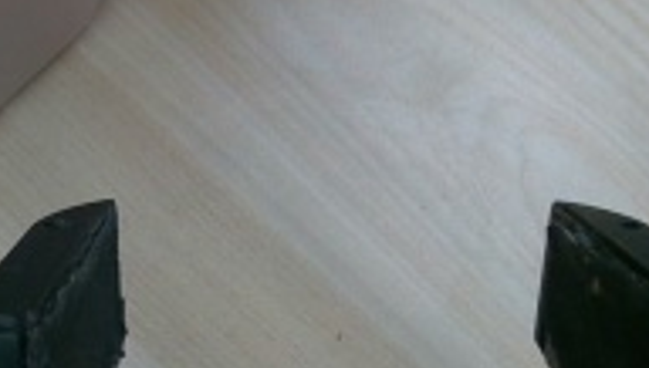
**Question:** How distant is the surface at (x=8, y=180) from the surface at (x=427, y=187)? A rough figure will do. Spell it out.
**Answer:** Four inches.

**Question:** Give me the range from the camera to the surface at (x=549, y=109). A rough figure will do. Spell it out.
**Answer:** Eight inches.

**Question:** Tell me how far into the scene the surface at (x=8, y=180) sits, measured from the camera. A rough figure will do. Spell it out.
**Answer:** Seven inches.

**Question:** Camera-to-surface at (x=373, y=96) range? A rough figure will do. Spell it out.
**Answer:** Eight inches.

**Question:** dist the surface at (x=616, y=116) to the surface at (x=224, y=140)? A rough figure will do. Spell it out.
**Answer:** Four inches.

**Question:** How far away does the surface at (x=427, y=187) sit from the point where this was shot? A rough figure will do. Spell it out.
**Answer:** Eight inches.

